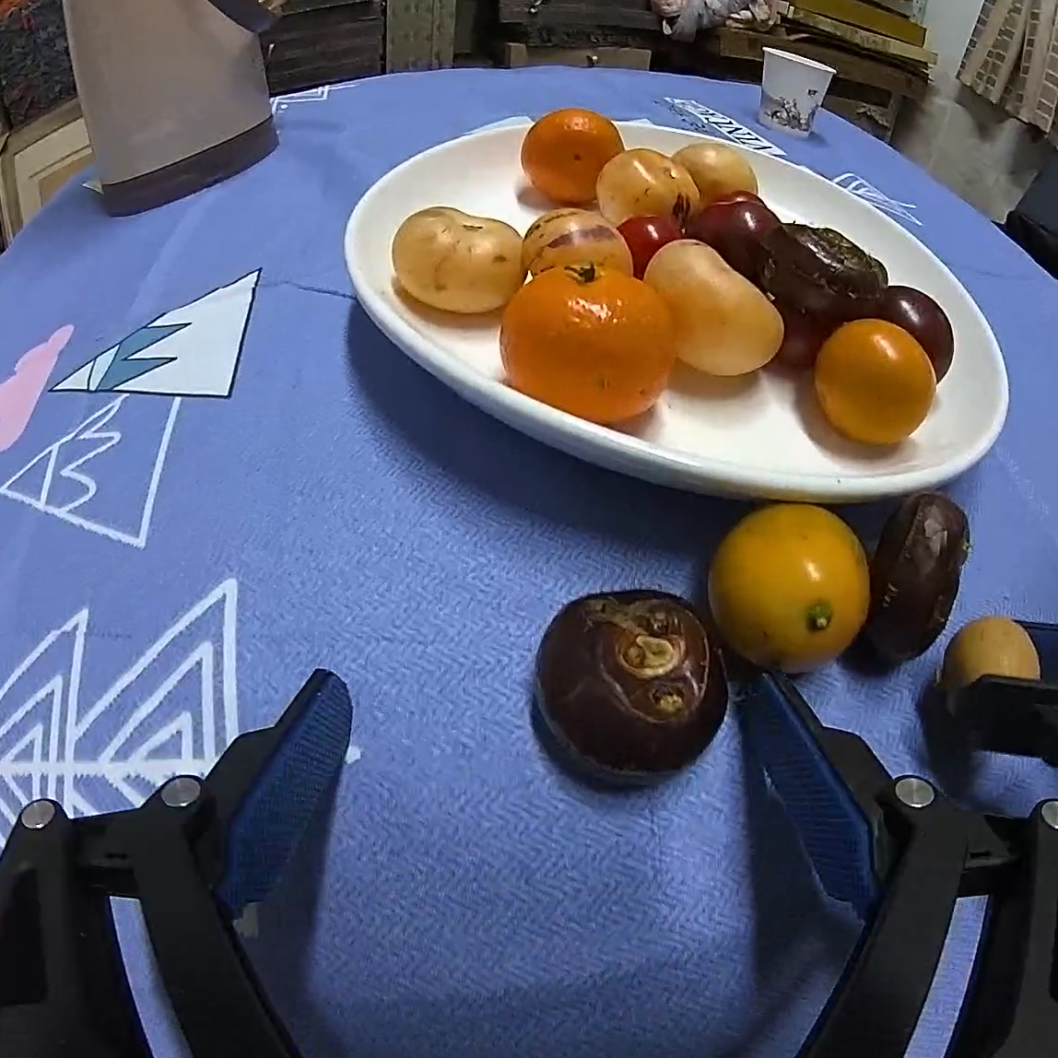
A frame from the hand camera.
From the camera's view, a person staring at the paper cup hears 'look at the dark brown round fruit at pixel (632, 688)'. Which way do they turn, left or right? Left.
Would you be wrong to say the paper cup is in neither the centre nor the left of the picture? No.
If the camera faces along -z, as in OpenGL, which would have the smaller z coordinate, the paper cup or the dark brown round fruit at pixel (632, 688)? The paper cup.
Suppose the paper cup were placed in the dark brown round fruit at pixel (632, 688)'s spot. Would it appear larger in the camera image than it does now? Yes.
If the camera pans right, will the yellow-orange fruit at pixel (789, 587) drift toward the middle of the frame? Yes.
